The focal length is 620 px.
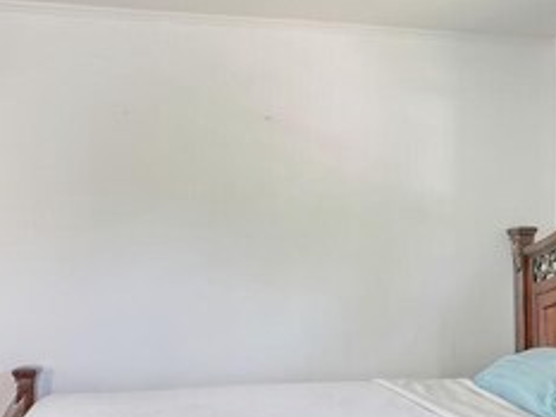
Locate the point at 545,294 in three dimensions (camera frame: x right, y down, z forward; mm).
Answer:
(1125, 373, 2571)

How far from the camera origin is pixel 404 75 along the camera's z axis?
295cm

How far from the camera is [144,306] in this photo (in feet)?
8.58

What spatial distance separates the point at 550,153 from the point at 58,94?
2230 millimetres

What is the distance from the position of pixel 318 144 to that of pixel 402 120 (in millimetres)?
410

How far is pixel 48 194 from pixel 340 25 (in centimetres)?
145

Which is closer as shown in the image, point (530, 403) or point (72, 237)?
point (530, 403)

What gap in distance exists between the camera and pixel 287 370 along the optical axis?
8.77 feet

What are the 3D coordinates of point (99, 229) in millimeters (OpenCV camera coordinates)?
(-745, 107, 2624)

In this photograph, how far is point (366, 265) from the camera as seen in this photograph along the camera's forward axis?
2803 mm

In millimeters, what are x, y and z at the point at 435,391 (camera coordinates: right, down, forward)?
(586, 688, 2216)

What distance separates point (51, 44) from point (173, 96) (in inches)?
20.6

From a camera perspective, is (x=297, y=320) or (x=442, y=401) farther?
(x=297, y=320)

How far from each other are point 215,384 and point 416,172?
1321 mm

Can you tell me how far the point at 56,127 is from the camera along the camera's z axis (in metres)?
2.66

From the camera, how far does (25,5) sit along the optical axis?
2689 millimetres

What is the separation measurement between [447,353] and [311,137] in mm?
1174

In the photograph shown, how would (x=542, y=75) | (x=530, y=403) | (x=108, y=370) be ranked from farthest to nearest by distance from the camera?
(x=542, y=75), (x=108, y=370), (x=530, y=403)

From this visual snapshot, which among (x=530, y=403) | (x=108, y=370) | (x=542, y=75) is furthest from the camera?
(x=542, y=75)

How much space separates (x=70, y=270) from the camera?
2582 millimetres

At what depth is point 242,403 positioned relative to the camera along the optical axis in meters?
2.03

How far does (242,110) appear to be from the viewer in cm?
281

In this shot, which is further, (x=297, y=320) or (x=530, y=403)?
(x=297, y=320)
